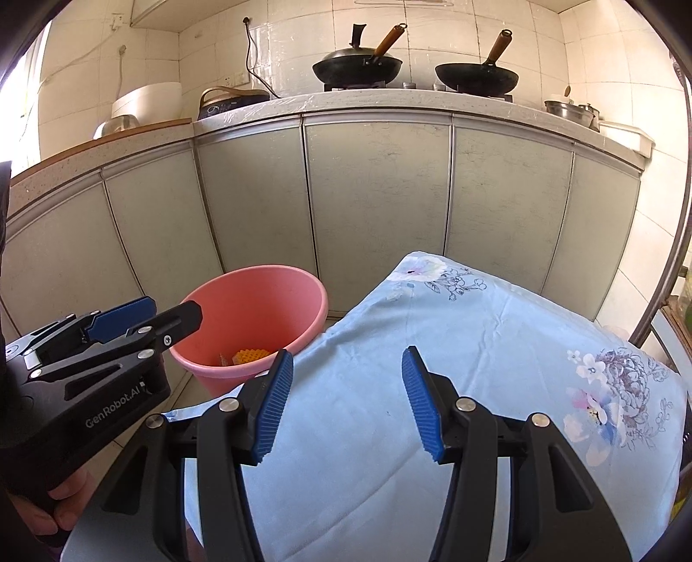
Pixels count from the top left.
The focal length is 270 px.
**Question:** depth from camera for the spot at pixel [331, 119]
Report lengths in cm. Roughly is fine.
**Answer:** The camera is 61 centimetres from the spot at pixel [331, 119].

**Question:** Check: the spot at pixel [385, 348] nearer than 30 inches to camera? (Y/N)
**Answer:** Y

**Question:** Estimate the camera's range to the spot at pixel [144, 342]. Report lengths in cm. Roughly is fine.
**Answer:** The depth is 9 centimetres.

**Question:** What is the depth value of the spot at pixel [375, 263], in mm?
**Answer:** 839 millimetres or so.

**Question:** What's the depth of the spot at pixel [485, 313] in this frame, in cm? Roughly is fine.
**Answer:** Looks like 31 centimetres.

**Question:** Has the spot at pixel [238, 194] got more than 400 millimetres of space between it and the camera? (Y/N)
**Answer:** Y

